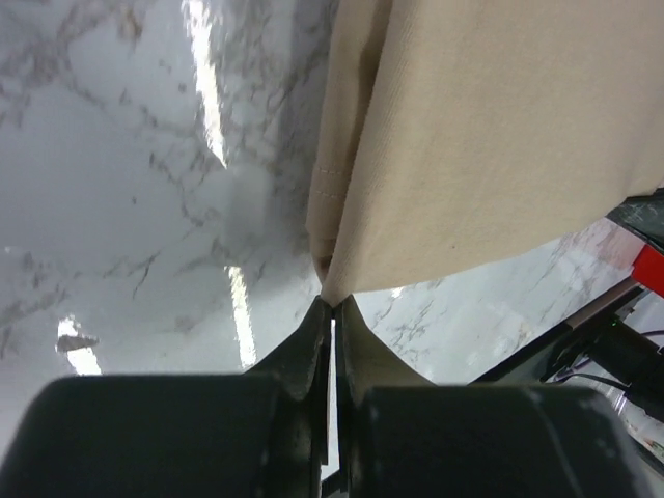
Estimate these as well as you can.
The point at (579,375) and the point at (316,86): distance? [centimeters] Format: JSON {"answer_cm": 60.5}
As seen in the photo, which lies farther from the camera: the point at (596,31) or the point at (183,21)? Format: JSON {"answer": "point at (596,31)"}
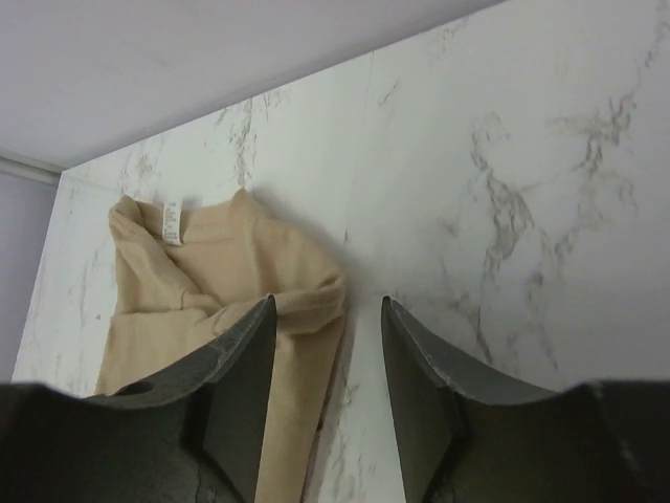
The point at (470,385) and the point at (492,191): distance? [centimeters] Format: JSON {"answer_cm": 8.7}
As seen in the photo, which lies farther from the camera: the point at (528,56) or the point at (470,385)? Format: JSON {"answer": "point at (528,56)"}
